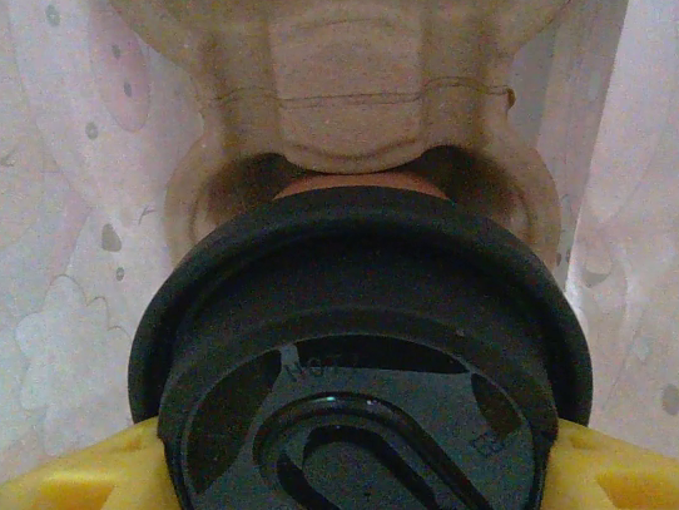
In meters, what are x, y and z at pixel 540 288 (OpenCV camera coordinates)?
(0.033, 0.006, 0.079)

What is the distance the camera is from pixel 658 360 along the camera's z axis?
3.81 inches

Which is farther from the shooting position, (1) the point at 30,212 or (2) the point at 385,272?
(1) the point at 30,212

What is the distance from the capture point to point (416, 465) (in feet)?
0.253

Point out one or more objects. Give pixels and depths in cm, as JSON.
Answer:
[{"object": "takeout coffee", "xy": [352, 390], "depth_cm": 7.3}, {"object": "pulp carrier", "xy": [352, 89], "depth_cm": 11.4}]

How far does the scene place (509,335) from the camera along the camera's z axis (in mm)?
73

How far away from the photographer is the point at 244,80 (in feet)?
0.387

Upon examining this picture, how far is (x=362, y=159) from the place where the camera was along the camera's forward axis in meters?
0.122

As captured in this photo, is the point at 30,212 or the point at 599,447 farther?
the point at 30,212

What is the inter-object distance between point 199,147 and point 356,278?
74 mm

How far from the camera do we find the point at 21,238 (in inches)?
3.74

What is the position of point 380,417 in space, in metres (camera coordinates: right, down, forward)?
(0.006, 0.025, 0.074)

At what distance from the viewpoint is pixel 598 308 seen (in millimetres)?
117

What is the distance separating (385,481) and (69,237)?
0.273 ft

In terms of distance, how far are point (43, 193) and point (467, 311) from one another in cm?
8.7

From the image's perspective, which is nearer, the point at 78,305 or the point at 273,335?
the point at 273,335

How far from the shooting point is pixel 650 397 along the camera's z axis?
9.8 cm
